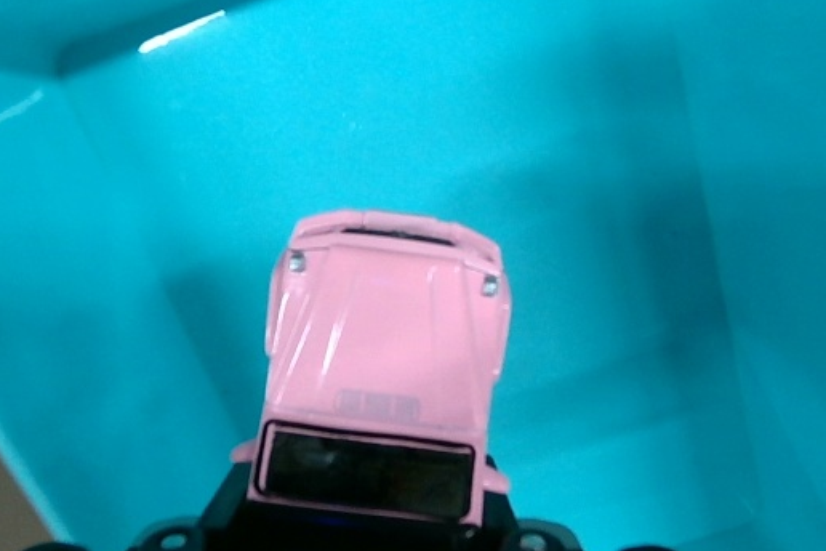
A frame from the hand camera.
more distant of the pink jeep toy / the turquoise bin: The turquoise bin
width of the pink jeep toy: 0.052 meters
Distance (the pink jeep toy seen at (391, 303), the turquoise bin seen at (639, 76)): 0.149 meters
